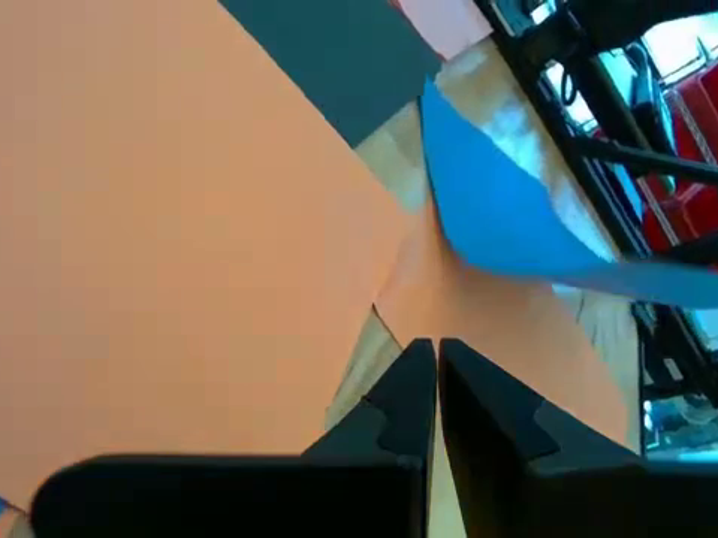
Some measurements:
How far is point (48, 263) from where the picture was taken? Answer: about 0.161 m
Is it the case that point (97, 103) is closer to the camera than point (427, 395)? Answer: no
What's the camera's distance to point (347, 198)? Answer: about 0.286 m
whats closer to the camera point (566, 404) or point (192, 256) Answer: point (192, 256)
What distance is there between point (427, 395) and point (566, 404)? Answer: about 0.367 m
